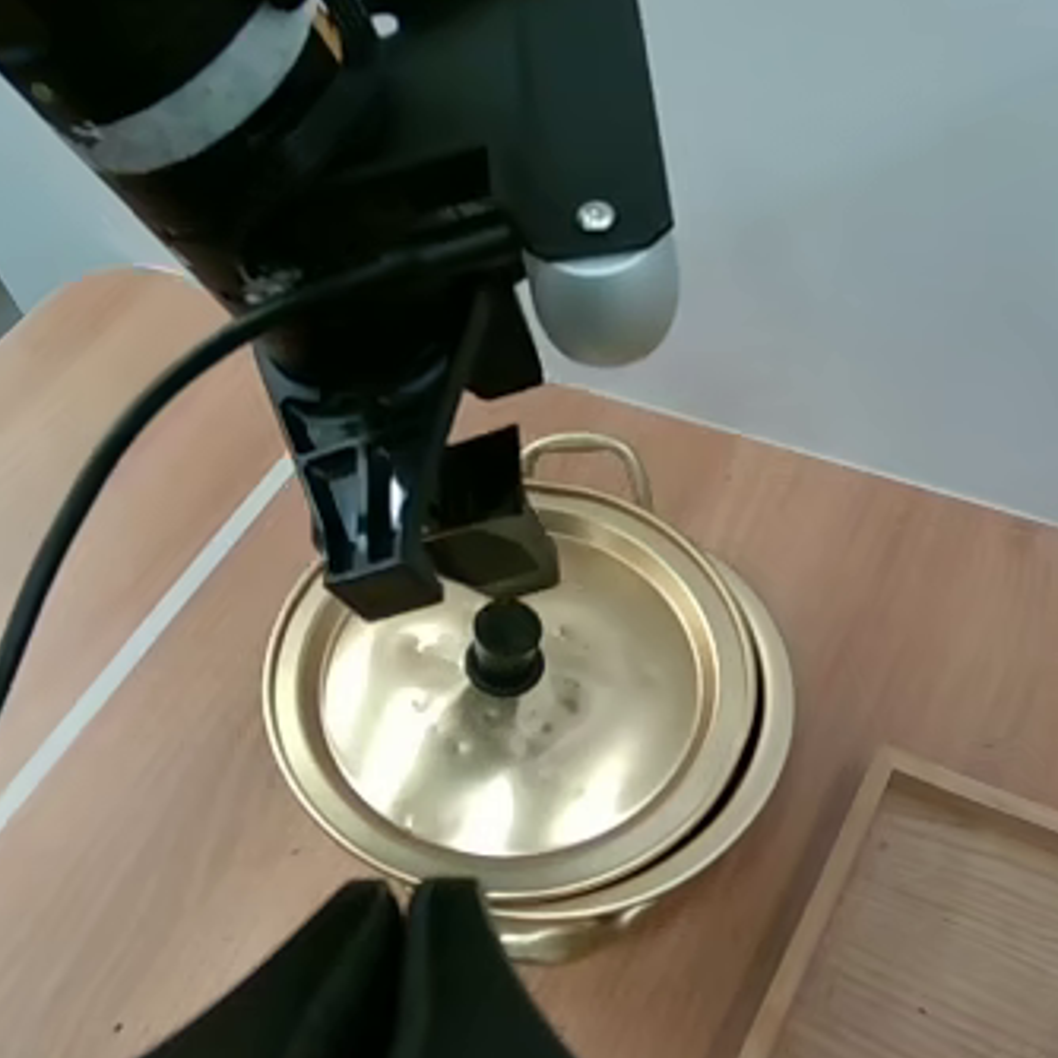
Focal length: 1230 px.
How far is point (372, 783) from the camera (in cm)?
41.5
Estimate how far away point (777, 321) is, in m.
0.520
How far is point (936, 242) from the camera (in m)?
0.450
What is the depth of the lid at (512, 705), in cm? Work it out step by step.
Actual span ~ 16.4 cm
Edges: (299, 791), (740, 614)
Span in the image = sqrt((740 - 299)**2 + (791 - 614)**2) = 475 px
Distance = focal length * actual span / span in the image = 1230 * 16.4 / 475 = 42.5 cm
